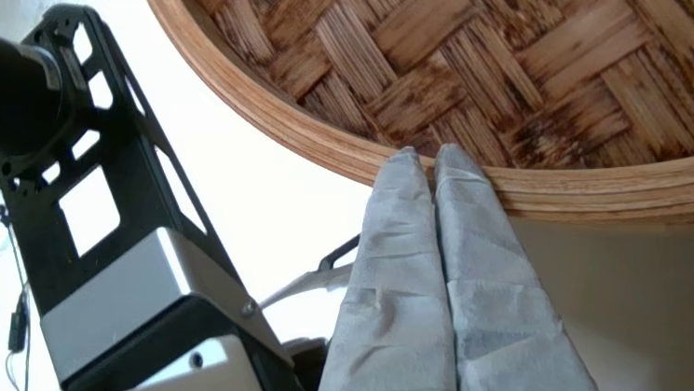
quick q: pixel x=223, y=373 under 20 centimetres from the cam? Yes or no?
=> No
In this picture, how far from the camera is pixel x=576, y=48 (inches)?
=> Approximately 4.7 inches
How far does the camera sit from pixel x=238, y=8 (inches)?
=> Approximately 6.4 inches
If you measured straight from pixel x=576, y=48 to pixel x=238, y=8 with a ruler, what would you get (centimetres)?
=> Approximately 9.1 centimetres
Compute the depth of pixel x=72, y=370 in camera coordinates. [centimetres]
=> Approximately 41.2 centimetres
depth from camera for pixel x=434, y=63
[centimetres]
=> Approximately 13.6 centimetres
